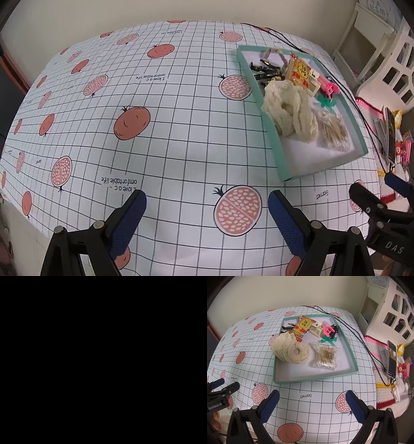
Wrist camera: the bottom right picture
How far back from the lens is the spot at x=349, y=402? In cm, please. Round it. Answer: Close to 9 cm.
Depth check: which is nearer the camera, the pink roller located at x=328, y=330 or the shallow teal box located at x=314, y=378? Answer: The shallow teal box, it seems.
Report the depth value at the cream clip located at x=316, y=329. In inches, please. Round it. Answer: About 10 in from the camera.
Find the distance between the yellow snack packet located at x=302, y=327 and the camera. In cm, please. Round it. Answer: Depth: 23 cm.
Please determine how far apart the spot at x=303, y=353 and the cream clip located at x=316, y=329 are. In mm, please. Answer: Roughly 106 mm in a straight line.
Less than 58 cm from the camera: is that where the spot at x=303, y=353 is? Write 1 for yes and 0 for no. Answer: 1
